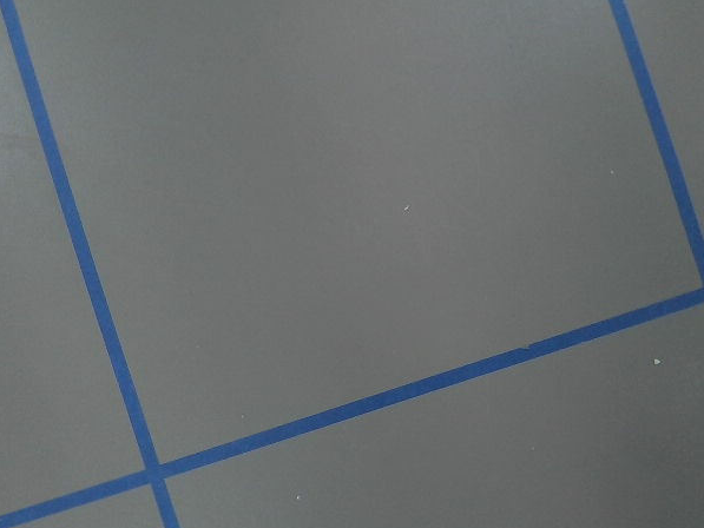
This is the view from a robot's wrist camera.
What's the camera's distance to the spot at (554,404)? About 0.376 metres
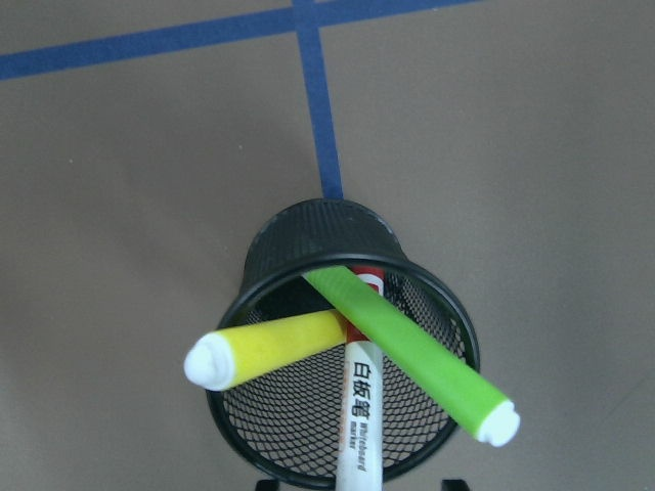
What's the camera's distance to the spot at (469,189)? About 0.239 metres
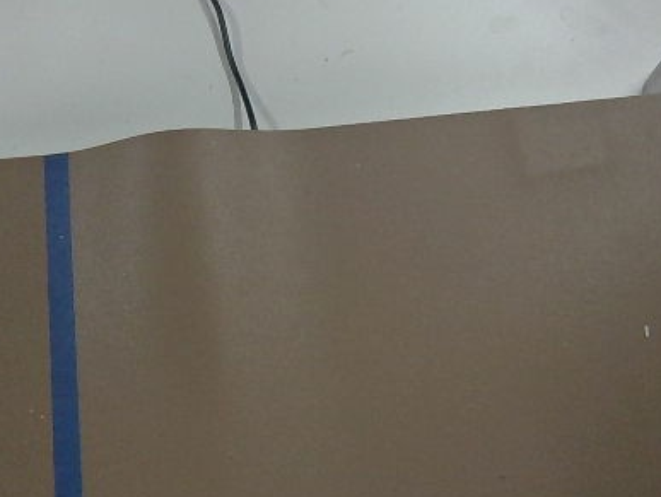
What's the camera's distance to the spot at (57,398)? About 0.314 metres
